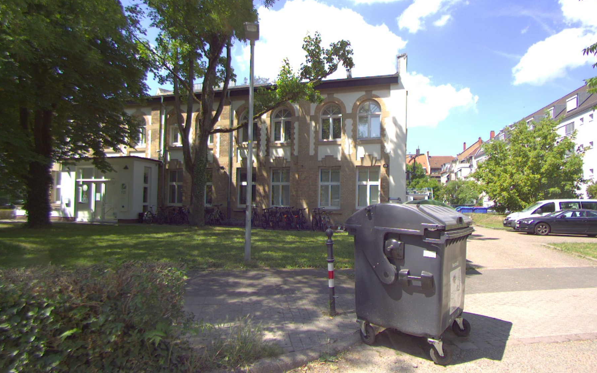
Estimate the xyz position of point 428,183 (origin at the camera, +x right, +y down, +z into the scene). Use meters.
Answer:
(31.67, -0.61, 78.92)

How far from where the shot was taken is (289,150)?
1867 cm

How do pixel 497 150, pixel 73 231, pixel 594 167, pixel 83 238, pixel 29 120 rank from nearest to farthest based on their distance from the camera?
pixel 83 238
pixel 73 231
pixel 29 120
pixel 497 150
pixel 594 167

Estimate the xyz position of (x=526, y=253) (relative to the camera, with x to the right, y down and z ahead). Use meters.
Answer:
(6.24, 1.77, 8.75)

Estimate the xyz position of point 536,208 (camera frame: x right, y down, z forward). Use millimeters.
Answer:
(13696, 1230, 18435)

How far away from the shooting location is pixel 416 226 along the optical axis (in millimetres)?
2916

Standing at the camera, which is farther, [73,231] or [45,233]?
[73,231]

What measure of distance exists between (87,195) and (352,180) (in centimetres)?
1784

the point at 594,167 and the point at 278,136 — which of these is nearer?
the point at 278,136

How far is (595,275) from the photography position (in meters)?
6.24

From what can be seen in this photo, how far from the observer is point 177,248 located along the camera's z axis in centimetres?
775

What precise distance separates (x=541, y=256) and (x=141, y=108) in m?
22.4

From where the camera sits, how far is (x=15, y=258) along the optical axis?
651 centimetres

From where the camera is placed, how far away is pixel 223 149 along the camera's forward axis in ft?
65.1

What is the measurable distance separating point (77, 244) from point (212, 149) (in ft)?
39.8

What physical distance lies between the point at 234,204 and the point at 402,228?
1727cm

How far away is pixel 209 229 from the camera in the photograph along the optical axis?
1198 centimetres

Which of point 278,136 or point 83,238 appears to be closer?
point 83,238

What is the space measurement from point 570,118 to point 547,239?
3913 centimetres

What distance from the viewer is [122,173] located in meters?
19.6

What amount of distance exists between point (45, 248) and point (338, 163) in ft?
43.1

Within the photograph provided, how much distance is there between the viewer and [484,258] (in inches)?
314

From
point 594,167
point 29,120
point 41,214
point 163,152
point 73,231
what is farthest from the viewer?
point 594,167
